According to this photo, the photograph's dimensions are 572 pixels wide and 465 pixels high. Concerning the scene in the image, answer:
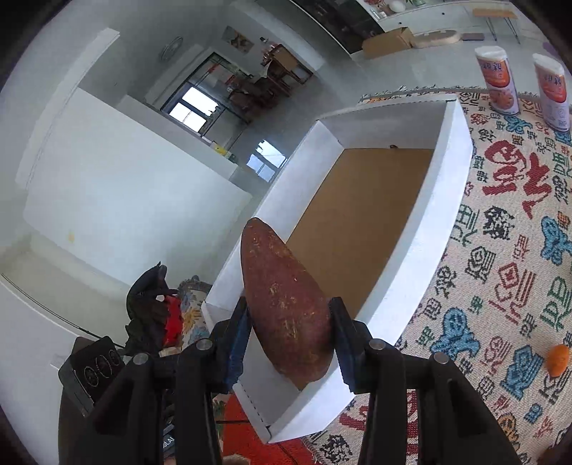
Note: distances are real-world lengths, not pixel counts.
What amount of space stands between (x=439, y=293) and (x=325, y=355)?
194 millimetres

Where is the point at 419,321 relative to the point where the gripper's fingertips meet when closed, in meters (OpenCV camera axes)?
(0.150, 0.051, 0.083)

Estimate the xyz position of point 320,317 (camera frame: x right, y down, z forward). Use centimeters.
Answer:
(1.4, 3.3, 9.8)

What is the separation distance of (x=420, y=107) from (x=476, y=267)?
22.4 cm

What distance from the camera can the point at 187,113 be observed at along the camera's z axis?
13.010 feet

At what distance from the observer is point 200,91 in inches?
151.81

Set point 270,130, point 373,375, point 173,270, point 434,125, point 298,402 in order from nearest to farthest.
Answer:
1. point 373,375
2. point 298,402
3. point 434,125
4. point 173,270
5. point 270,130

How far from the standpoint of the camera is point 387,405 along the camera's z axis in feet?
0.157

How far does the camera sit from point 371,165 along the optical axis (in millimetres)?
377

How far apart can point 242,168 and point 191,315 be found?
243.8cm

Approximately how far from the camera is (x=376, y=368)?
6.7 cm

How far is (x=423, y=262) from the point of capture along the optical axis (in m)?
0.191

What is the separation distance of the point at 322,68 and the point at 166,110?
3385mm

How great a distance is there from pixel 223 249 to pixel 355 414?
1.982 m

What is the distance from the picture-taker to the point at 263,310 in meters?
0.104

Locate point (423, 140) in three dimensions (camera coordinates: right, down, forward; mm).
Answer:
(217, -172, 278)

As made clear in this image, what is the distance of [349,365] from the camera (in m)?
0.075

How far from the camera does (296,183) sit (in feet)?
1.418

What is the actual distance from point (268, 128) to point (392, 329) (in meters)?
3.480

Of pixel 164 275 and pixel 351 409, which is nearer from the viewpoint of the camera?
pixel 351 409

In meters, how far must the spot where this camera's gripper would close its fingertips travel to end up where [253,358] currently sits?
0.245

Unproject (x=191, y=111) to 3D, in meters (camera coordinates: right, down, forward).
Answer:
(-2.223, -3.072, 3.993)

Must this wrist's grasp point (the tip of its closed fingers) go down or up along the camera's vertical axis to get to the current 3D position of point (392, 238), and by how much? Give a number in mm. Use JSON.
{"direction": "up", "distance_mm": 48}

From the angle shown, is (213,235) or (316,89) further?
(316,89)

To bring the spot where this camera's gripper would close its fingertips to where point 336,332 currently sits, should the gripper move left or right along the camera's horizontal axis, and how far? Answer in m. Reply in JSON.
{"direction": "right", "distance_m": 0.021}

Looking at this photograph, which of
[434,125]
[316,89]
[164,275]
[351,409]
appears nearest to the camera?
[351,409]

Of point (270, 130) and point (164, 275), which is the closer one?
point (164, 275)
